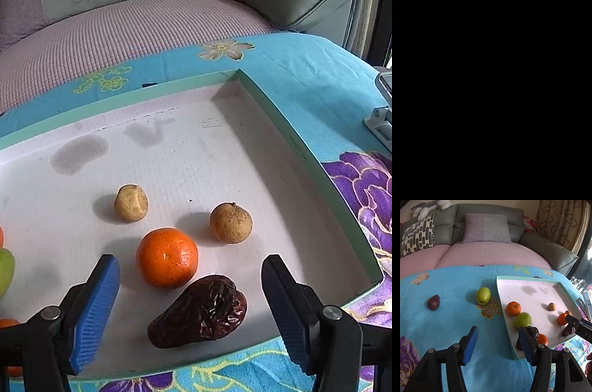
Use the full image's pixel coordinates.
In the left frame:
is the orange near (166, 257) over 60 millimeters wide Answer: no
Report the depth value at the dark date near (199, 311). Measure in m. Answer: Looks like 0.126 meters.
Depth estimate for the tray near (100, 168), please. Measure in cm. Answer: I'd estimate 23.0 centimeters.
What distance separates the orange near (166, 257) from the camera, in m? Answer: I'd estimate 0.143 meters.
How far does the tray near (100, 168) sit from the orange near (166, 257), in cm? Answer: About 12.1 centimeters.
